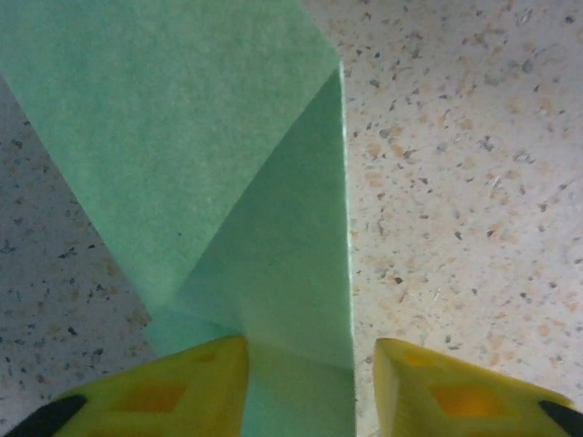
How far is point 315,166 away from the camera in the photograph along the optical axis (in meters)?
0.116

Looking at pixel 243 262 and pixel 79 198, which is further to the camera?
pixel 79 198

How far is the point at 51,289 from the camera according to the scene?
0.451ft

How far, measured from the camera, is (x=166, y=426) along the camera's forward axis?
59mm

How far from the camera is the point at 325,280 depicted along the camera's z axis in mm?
114

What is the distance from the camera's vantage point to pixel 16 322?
0.457ft

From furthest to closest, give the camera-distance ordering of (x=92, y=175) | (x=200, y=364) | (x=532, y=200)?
(x=92, y=175) → (x=532, y=200) → (x=200, y=364)

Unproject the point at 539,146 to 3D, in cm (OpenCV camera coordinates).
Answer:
(7.3, -2.1, 11.2)

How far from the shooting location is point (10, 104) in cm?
14.2

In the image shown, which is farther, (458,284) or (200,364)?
(458,284)

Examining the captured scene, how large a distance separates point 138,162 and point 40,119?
45mm

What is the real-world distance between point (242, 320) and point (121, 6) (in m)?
0.103

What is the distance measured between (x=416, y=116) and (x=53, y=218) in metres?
0.126

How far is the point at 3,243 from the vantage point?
0.141 m

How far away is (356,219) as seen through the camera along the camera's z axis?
120mm

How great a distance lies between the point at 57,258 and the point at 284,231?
0.271ft

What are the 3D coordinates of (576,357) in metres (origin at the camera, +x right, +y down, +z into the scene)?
(0.081, 0.039, 0.109)

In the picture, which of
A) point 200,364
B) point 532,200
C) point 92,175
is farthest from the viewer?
point 92,175

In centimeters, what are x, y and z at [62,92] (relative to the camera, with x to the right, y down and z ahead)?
(-7.6, -4.2, 13.2)

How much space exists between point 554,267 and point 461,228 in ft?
0.091

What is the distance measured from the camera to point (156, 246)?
4.99 inches

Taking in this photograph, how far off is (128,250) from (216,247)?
3.4cm

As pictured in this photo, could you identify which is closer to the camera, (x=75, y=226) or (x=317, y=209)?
(x=317, y=209)
